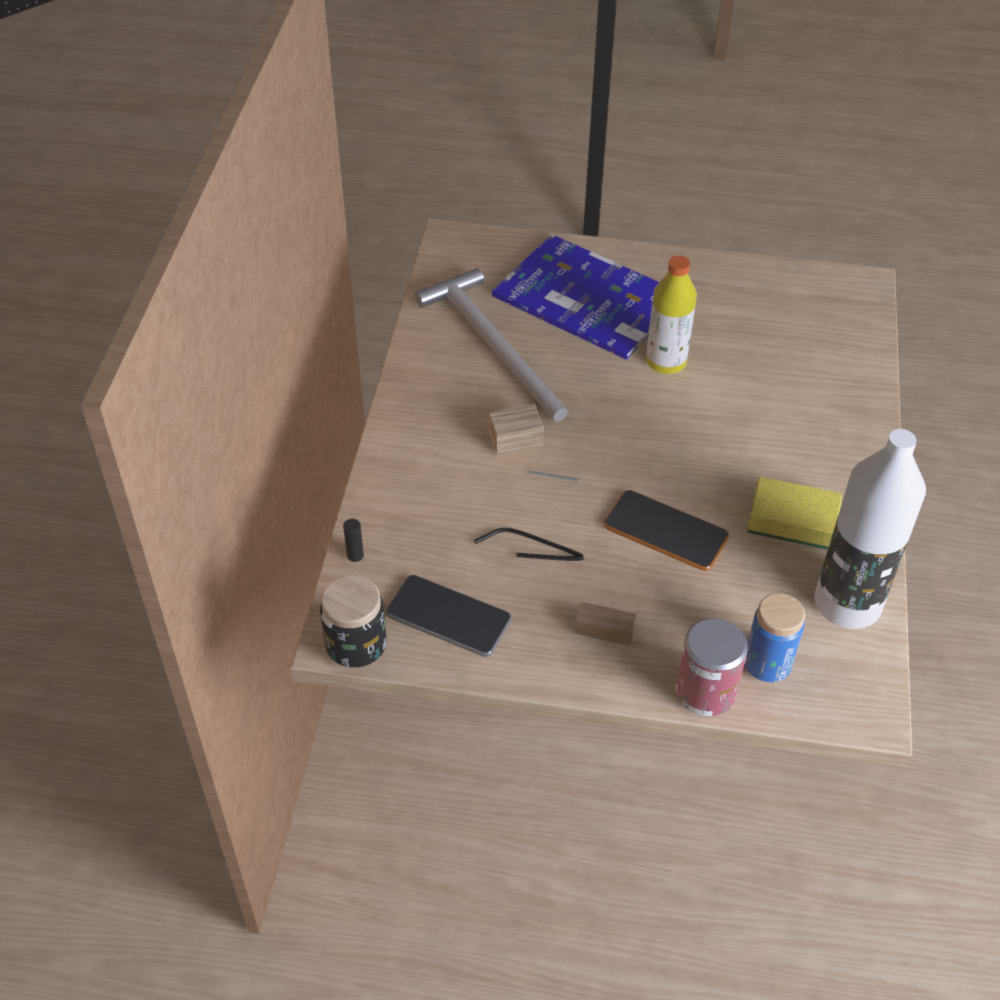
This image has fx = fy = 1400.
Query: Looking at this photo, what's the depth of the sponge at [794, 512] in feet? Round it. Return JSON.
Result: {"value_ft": 6}
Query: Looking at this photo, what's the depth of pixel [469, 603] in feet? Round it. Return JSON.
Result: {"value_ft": 6}
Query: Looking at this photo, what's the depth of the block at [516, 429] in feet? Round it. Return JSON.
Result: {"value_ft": 6}
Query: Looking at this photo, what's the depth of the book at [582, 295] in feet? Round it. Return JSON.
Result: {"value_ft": 7}
